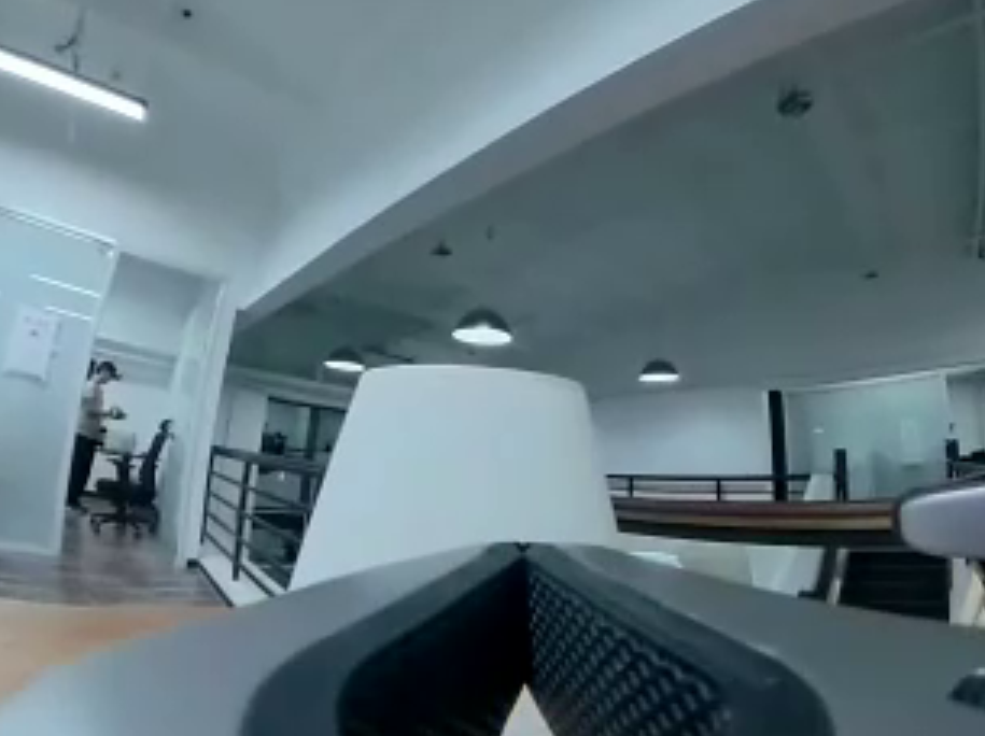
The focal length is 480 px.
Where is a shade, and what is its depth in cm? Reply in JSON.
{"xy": [450, 463], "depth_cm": 20.8}
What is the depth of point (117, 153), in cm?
301.2
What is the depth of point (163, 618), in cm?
58.2
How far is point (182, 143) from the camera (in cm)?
339.0
